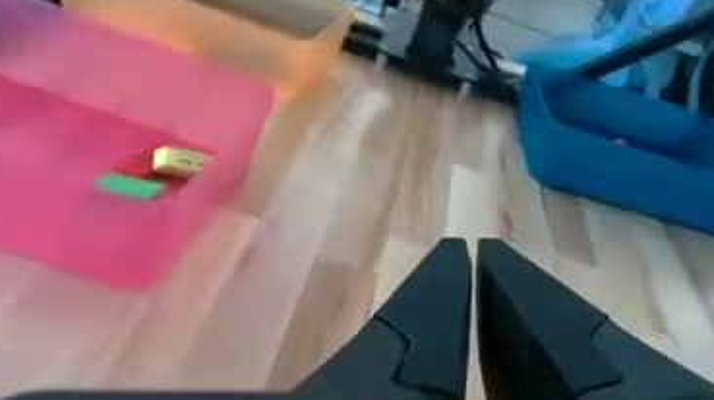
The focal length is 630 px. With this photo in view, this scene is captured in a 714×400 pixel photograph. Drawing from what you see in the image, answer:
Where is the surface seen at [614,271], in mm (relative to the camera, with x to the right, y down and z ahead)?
(217, 61, 512)

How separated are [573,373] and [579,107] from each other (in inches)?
29.24

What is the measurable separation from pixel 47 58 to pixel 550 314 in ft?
1.714

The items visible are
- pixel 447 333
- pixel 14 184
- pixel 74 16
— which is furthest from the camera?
pixel 74 16

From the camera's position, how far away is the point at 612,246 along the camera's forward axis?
54.5cm

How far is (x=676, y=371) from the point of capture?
6.2 centimetres

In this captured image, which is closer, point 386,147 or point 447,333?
point 447,333

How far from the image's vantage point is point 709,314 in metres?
0.494

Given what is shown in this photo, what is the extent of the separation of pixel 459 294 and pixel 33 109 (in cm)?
48.8

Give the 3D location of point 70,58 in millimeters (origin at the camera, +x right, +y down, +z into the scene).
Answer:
(-221, -111, 505)

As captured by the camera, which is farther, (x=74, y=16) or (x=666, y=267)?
(x=666, y=267)

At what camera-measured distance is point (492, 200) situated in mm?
562

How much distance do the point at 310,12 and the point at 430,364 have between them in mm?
749

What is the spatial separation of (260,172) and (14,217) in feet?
0.611

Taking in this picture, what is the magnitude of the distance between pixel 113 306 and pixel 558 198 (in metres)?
0.412

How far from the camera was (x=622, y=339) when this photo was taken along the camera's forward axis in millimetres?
68

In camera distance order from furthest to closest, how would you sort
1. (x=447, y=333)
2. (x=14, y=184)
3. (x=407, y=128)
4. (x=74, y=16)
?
(x=407, y=128)
(x=74, y=16)
(x=14, y=184)
(x=447, y=333)

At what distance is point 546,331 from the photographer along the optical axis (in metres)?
0.071

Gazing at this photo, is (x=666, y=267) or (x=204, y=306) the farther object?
(x=666, y=267)

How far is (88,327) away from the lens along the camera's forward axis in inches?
13.40

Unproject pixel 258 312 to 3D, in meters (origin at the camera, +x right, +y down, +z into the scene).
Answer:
(-0.056, 0.065, 0.377)

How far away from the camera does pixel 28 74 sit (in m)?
0.516

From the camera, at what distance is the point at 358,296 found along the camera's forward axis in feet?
1.343
